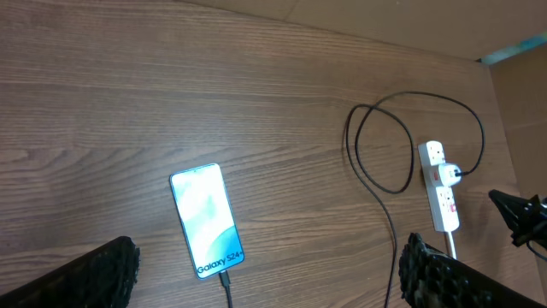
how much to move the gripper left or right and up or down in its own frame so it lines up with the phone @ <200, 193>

111 millimetres to the left; 165 millimetres down.

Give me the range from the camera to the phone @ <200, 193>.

418 millimetres.

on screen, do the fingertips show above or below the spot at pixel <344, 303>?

Above.

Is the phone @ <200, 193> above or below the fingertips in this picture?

Above.

